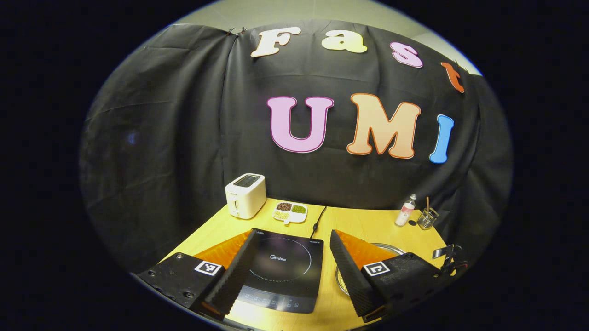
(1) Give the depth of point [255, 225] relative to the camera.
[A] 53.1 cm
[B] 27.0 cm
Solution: [A]
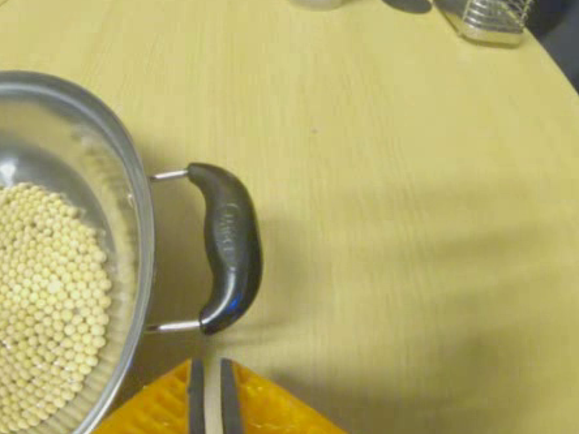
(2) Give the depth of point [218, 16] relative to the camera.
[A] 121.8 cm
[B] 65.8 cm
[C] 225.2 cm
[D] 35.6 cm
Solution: [D]
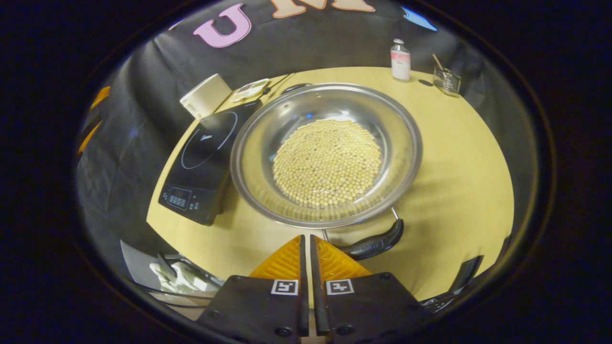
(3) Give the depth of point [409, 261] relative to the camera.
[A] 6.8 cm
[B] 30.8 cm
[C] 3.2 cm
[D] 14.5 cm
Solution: [D]
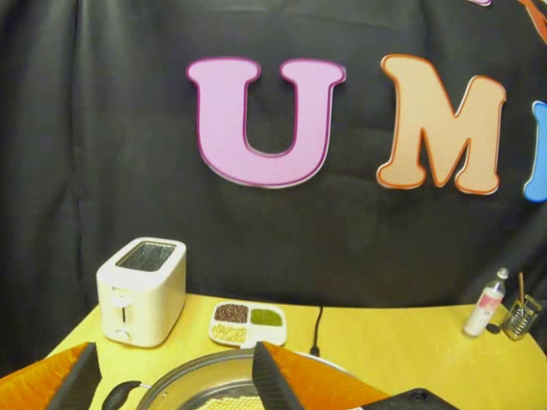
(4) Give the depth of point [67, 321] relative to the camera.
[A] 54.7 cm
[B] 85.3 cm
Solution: [A]
